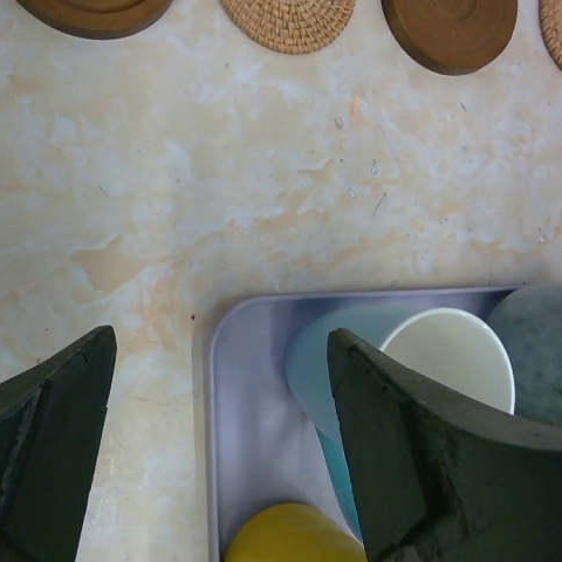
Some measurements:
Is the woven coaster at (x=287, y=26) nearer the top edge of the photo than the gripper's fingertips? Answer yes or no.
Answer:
Yes
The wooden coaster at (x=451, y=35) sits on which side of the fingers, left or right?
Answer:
right
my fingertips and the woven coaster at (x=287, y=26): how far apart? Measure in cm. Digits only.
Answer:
23.3
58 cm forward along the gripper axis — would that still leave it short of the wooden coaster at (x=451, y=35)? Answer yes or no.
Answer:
No
